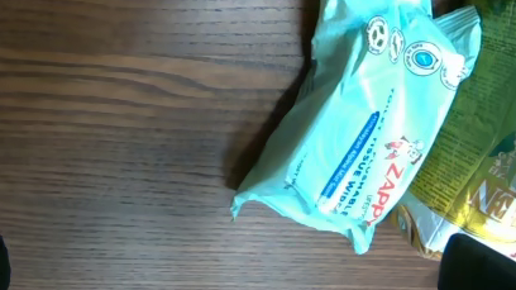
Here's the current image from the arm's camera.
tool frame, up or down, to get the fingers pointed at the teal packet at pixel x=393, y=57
up
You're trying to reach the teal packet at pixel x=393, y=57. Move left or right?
right
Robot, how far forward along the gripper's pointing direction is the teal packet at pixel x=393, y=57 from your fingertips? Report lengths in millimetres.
82 mm
